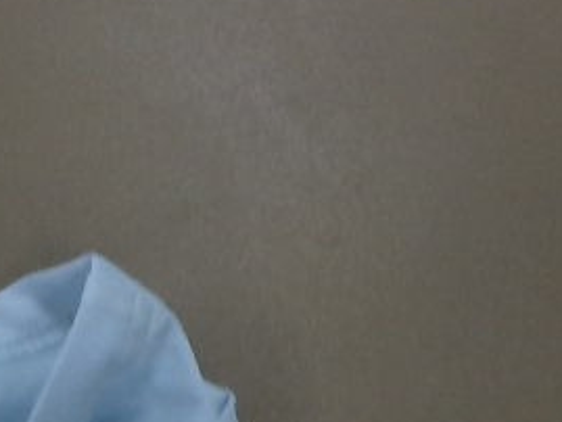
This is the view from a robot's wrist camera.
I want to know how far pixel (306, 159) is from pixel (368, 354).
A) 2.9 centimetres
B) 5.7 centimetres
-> B) 5.7 centimetres
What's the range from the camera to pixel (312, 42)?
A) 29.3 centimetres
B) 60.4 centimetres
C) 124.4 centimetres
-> A) 29.3 centimetres
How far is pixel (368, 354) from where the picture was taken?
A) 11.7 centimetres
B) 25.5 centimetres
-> B) 25.5 centimetres
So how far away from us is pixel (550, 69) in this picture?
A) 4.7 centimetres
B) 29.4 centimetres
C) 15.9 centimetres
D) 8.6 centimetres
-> B) 29.4 centimetres
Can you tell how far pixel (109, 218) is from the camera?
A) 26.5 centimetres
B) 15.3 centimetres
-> A) 26.5 centimetres
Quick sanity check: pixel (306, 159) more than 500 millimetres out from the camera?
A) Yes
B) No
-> B) No
